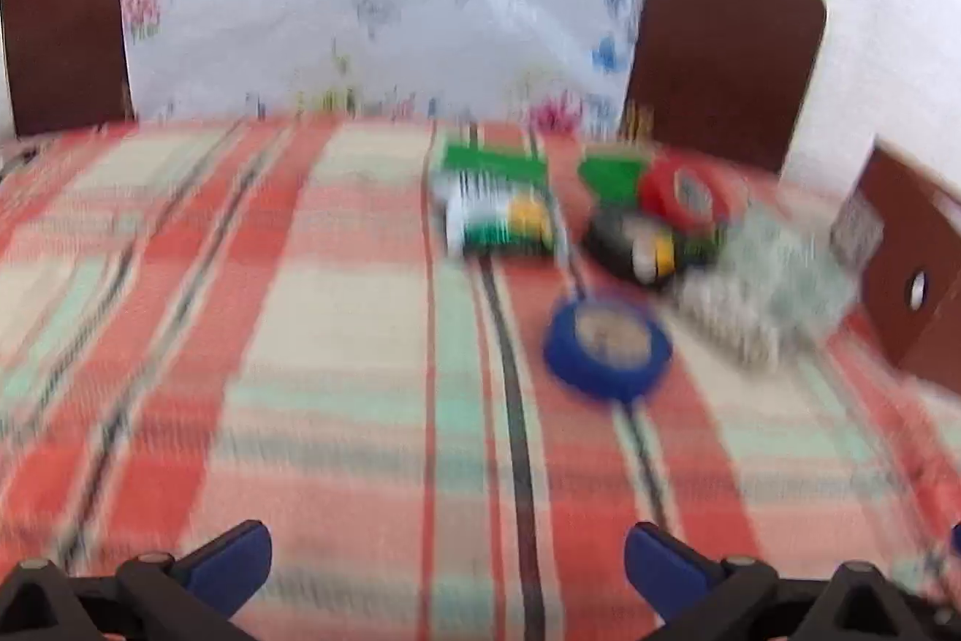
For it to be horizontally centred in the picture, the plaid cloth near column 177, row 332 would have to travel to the right.
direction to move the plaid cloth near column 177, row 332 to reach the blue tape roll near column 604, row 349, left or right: right
